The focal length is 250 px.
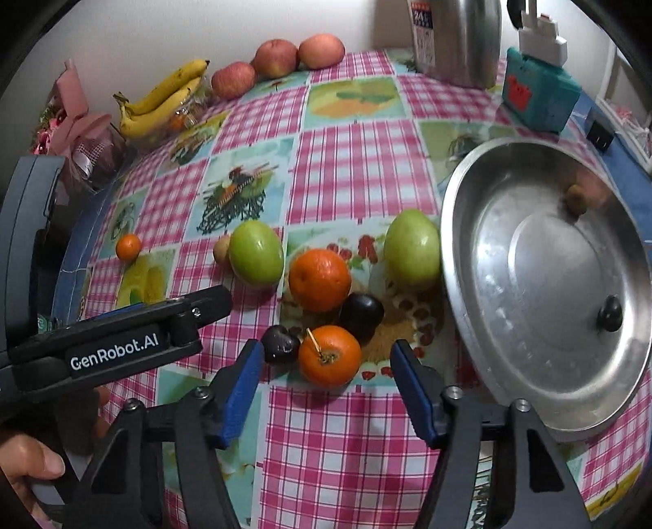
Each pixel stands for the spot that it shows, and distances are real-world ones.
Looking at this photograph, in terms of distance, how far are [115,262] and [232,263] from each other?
26.2 centimetres

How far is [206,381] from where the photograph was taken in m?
0.174

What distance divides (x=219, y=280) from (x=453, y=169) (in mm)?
224

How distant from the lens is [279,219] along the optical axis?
205mm

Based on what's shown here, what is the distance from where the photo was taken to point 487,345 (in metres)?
0.124

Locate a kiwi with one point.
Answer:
(575, 198)

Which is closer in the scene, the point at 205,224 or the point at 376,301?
the point at 376,301

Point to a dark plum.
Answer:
(610,318)

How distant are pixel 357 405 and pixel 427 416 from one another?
0.279 ft

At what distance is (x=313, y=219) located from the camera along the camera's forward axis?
19.6 cm

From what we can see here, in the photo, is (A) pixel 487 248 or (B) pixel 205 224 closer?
(A) pixel 487 248

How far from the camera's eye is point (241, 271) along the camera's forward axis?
0.534ft

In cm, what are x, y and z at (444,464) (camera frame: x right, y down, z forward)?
(3.0, 4.6, 4.4)

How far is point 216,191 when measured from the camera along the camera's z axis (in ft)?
0.798

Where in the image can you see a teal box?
(537,94)

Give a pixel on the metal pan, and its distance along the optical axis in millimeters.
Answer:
(505, 337), 130 millimeters

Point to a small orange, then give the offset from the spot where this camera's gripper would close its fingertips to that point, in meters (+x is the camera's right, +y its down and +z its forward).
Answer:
(329, 355), offset (0.001, 0.004, 0.000)

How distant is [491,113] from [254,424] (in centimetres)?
38.1

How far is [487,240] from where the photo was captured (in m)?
0.153

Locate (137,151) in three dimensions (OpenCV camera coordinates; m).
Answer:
(-0.435, -0.299, 0.398)

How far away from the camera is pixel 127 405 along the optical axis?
57mm

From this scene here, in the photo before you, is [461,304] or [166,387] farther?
[166,387]
